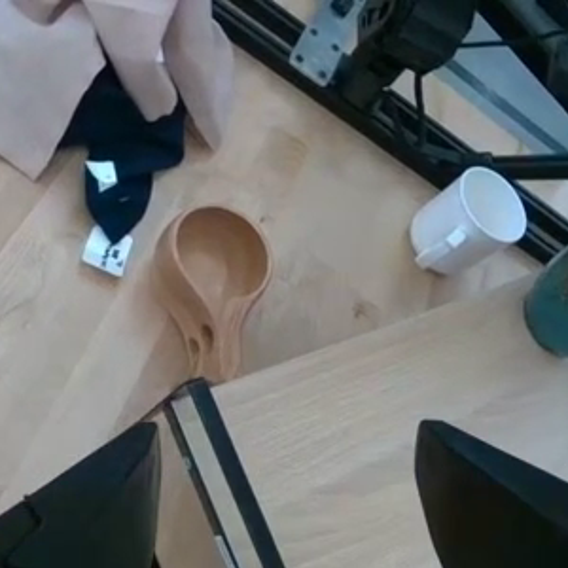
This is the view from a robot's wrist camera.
[request] Panning which way, left or right, would be a mistake if you want the white mug centred in the shot?
a: left
b: right
[reply] a
[request] Would a small pan to the right move the white mug closer to the edge of the picture?
a: no
b: yes
[reply] a
